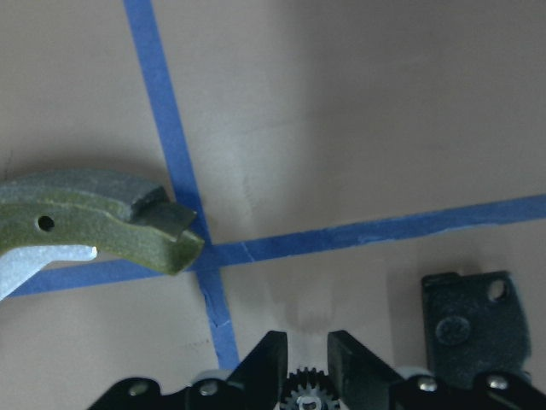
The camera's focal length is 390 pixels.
What's the z-distance of the spot at <142, 36> from the camera? Reply in plain English.
I'd say 0.143 meters.

Give me the depth of the spot at <338, 247>. Reply in plain English.
It's roughly 0.163 meters from the lens.

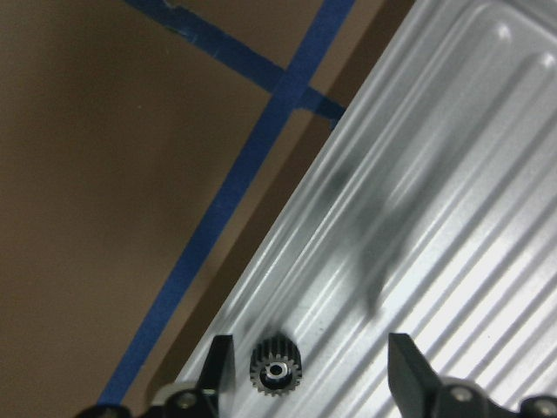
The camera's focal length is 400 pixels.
What's the z-distance of the spot at <48, 382> from the camera? Reply in plain English.
I'd say 0.192 meters.

Give me the depth of the spot at <64, 401>. Reply in plain English.
It's roughly 0.193 meters from the lens.

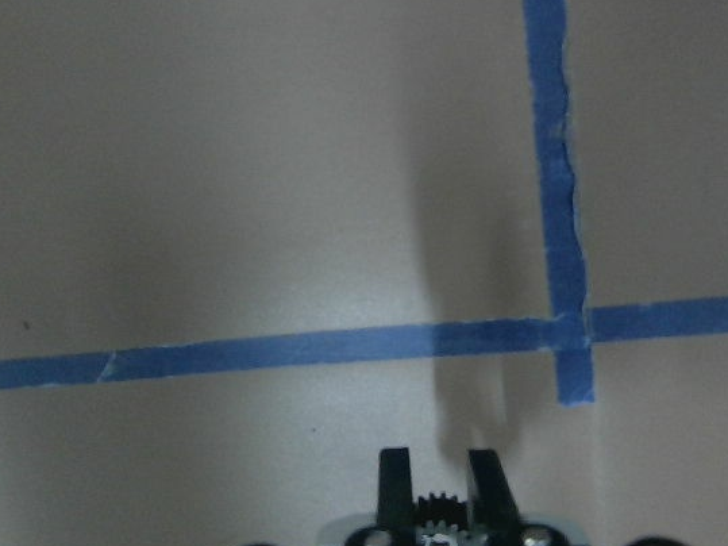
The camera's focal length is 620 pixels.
What's the z-distance of the spot at <300, 504> from the camera? Reply in plain English.
I'd say 0.198 meters.

Give me the depth of the spot at <453, 338>. Reply in plain English.
It's roughly 0.174 meters from the lens.

